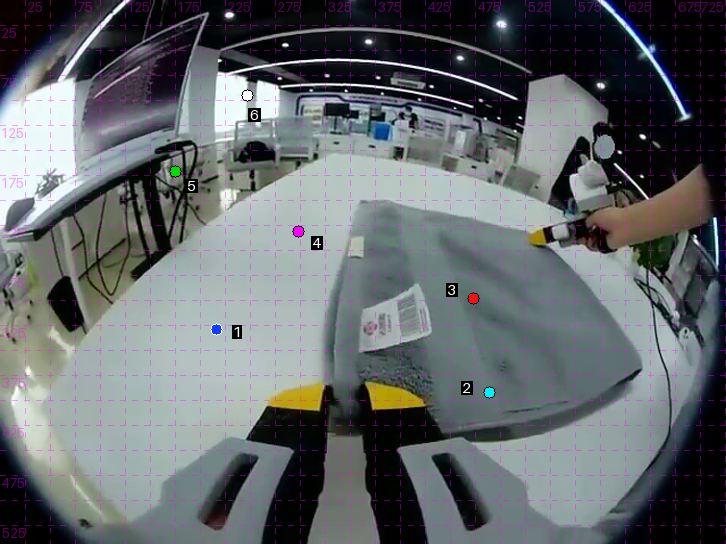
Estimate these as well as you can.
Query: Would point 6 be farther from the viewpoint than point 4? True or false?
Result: True
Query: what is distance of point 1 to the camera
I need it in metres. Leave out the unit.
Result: 0.150
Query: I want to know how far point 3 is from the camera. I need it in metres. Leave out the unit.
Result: 0.192
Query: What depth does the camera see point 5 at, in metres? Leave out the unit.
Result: 2.087
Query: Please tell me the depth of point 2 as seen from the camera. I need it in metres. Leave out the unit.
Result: 0.116
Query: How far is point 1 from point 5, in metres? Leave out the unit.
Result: 3.125
